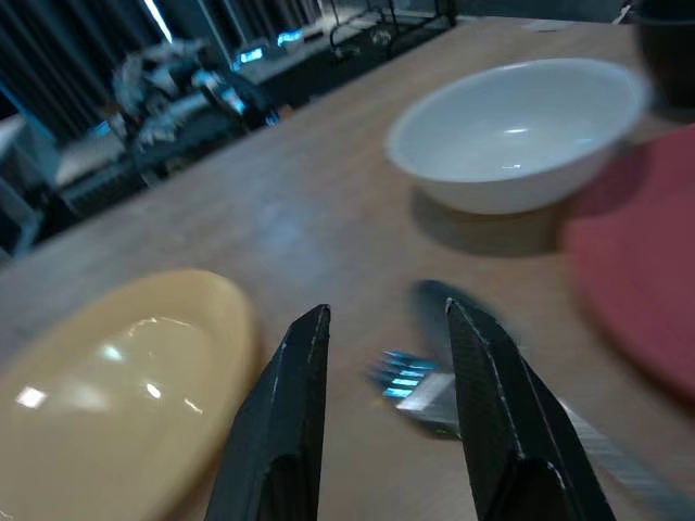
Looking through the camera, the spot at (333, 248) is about 0.341 meters away.
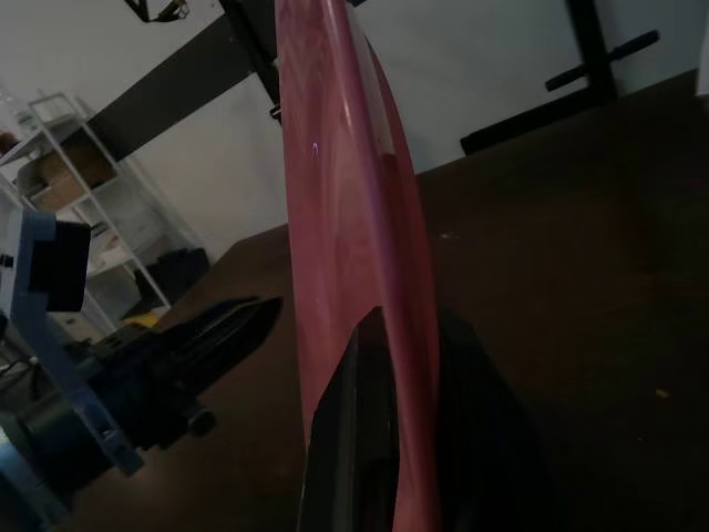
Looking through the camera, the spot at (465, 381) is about 0.073 meters away.
